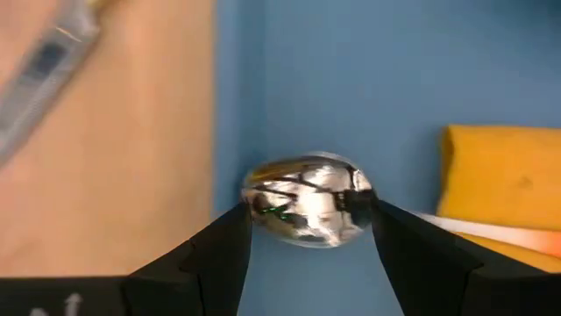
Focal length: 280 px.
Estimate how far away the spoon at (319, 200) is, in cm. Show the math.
True size ≈ 5.3 cm
Edges: (242, 200), (369, 200)
Size in pixels = 369 − 242 = 127 px
Distance from the camera = focal length × true size / size in pixels = 280 × 5.3 / 127 = 11.7 cm
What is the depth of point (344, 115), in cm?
14.4
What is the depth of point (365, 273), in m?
0.143
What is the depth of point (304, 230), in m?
0.114
